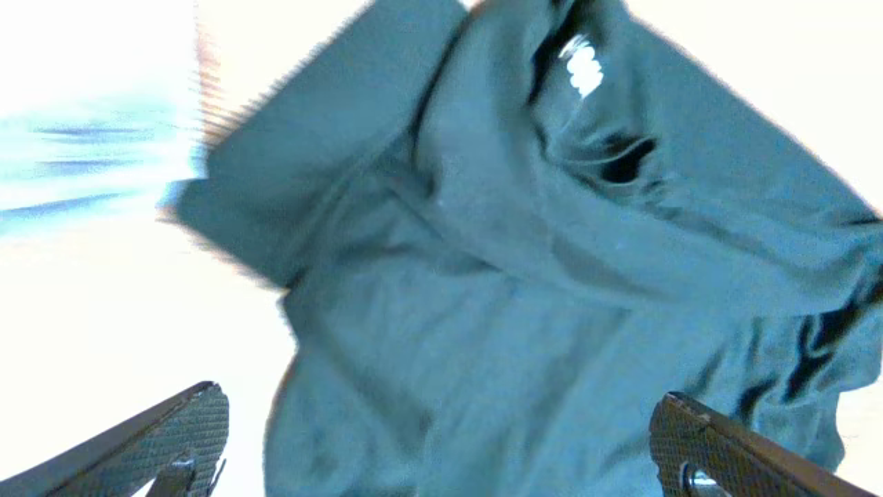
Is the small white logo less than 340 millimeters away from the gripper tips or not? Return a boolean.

True

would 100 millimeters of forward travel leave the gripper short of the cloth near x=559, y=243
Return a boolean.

True

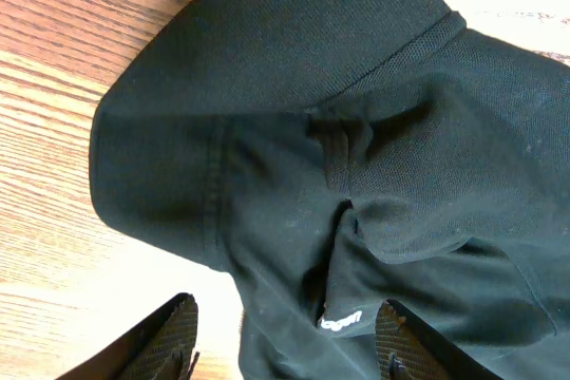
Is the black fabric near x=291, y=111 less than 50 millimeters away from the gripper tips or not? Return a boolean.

False

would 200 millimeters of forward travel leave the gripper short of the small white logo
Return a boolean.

False

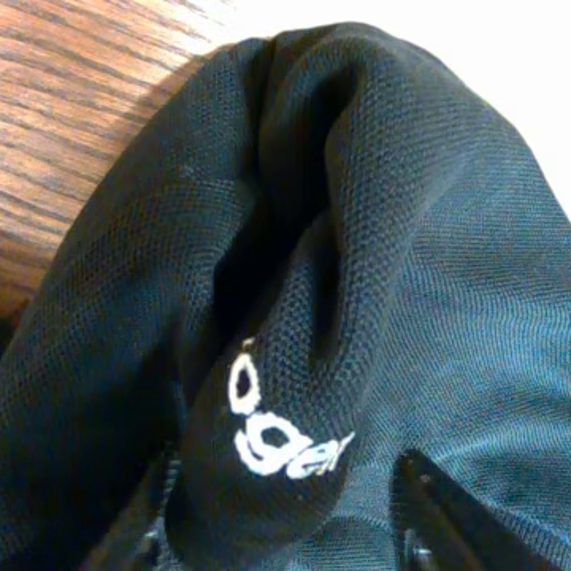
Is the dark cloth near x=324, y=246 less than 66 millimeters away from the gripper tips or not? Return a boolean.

True

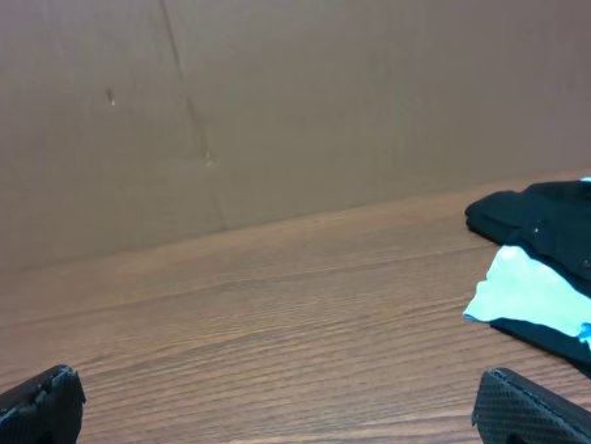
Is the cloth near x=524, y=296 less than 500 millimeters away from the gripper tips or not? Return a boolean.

True

